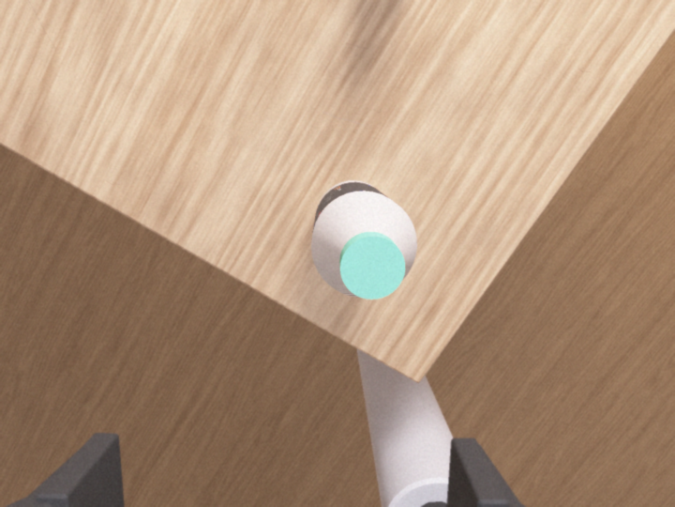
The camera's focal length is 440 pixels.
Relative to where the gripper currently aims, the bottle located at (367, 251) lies 0.025 m to the right and 0.032 m up.
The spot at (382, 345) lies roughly 0.284 m from the fingertips.
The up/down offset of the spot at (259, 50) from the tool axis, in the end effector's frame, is 0.154 m up.
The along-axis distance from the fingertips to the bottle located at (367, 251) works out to 0.111 m.
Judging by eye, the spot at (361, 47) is 0.324 m from the camera.
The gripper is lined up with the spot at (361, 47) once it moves 0.030 m to the right and 0.157 m up.
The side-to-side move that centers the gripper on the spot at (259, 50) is 0.045 m to the left.
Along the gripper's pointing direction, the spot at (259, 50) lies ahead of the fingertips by 0.254 m.
